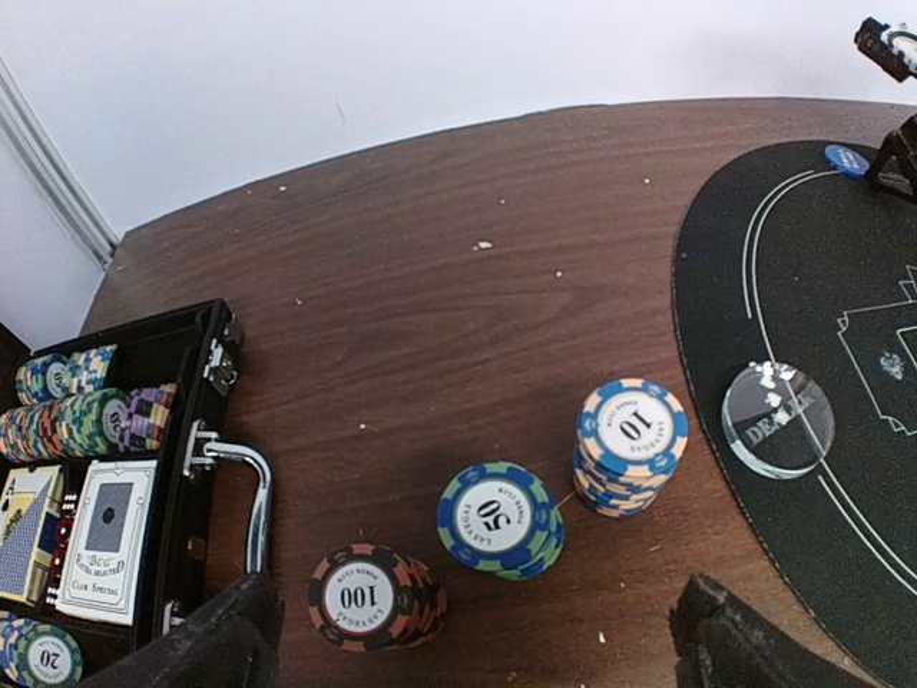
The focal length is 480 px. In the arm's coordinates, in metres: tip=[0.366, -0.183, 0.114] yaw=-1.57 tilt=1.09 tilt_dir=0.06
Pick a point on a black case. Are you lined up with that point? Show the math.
Black case: at (148, 366)
Where the gripper would land if it went straight down: (506, 642)
Gap right in the picture ≈ -0.233 m
Gap up in the picture ≈ 0.149 m
Picture right, in the arm's axes = (cos(yaw), sin(yaw)) = (cos(-1.57), sin(-1.57)) = (0.001, -1.000)
Picture up, in the arm's axes = (-sin(yaw), cos(yaw)) = (1.000, 0.001)
Move = gap right · picture right + gap up · picture up = -0.233 · (0.001, -1.000) + 0.149 · (1.000, 0.001) = (0.149, 0.233) m
Target = tip + move = (0.366, -0.183) + (0.149, 0.233) = (0.515, 0.050) m
Length of the move = √(0.149² + 0.233²) = 0.277 m
Lined up (within 0.02 m)? 0.277 ≥ 0.02, so no
